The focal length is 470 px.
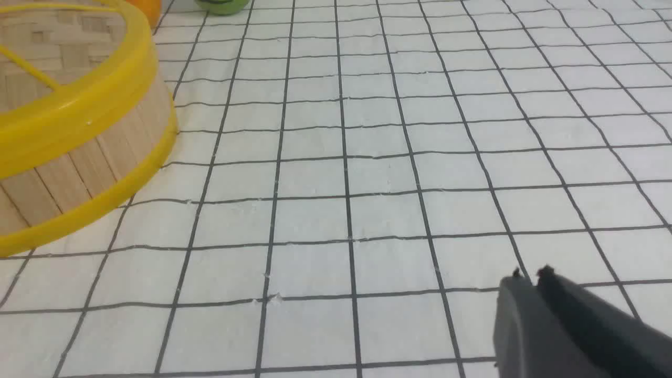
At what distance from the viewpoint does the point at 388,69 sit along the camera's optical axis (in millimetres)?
443

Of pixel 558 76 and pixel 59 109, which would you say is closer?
pixel 59 109

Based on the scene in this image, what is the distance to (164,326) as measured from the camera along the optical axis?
262 millimetres

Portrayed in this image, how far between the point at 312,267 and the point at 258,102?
186 mm

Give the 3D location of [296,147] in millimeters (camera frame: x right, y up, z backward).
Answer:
(-31, 34, -367)

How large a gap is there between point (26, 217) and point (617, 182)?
0.378 meters

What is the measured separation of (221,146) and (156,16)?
9.61 inches

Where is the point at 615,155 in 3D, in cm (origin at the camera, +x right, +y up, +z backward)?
(19.8, 2.6, -34.1)

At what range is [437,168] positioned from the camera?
0.341 meters

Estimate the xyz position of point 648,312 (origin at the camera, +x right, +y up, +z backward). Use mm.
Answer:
(164, -63, -252)

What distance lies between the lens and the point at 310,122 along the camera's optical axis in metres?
0.390

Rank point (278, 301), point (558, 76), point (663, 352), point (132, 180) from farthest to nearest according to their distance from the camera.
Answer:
point (558, 76), point (132, 180), point (278, 301), point (663, 352)

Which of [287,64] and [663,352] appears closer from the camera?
[663,352]

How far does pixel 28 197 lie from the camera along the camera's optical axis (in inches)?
11.15

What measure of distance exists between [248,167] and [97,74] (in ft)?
0.375

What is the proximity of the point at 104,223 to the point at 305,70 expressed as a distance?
0.745 ft

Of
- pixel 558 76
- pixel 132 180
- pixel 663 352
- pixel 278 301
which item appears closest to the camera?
pixel 663 352

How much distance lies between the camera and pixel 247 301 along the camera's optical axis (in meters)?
0.270

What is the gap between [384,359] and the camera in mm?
241

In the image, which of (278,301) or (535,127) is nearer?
(278,301)

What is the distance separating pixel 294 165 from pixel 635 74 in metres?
0.309

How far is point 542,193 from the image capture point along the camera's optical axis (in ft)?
1.044

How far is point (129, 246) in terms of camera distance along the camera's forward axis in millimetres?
304
